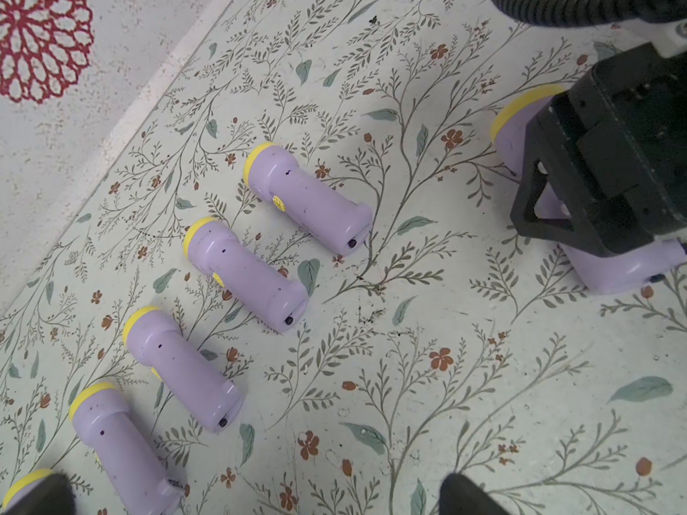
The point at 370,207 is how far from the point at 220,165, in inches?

Approximately 7.3 in.

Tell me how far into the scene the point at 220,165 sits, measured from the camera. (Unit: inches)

Approximately 16.0 in.

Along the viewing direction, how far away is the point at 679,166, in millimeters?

Approximately 165 mm.

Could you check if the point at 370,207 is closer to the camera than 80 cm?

Yep.

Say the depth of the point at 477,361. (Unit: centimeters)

Approximately 25.7 cm.

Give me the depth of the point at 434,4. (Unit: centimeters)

Approximately 39.1 cm.

